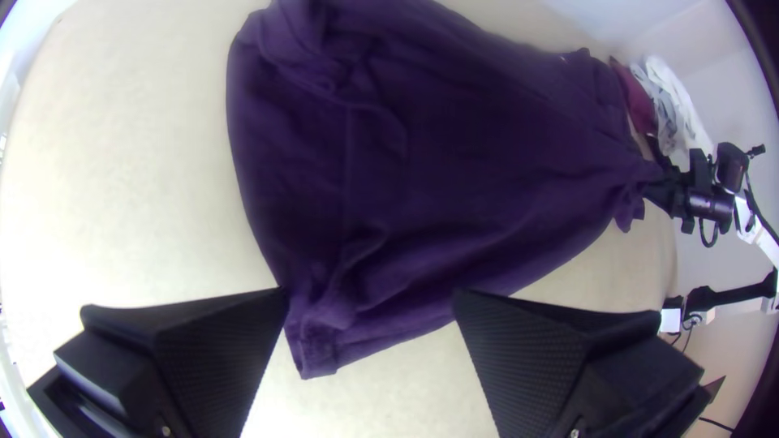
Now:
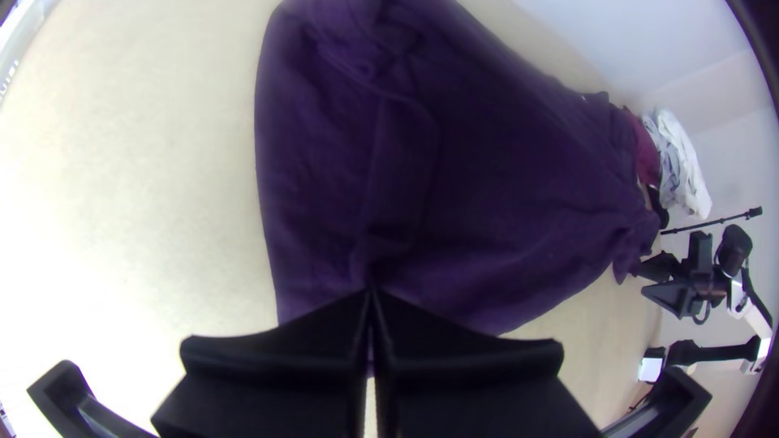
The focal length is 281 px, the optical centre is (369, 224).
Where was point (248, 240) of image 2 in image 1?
[249, 261]
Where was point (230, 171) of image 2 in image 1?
[223, 204]
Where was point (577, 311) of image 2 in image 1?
[580, 274]
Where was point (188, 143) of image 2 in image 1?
[181, 186]
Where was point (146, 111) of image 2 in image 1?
[138, 164]
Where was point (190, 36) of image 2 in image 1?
[161, 84]
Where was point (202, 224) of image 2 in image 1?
[207, 254]
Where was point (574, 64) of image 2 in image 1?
[551, 22]
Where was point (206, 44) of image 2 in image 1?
[178, 88]
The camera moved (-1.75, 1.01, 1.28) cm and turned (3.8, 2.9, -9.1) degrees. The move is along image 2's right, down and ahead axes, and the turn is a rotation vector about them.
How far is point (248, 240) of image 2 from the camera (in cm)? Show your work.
Same point in image 1: (249, 261)
Lens distortion: too large to triangulate
Estimated depth ≈ 11.6 cm
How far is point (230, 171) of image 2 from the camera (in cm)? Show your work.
Same point in image 1: (223, 204)
Lens distortion: too large to triangulate
Estimated depth ≈ 11.7 cm
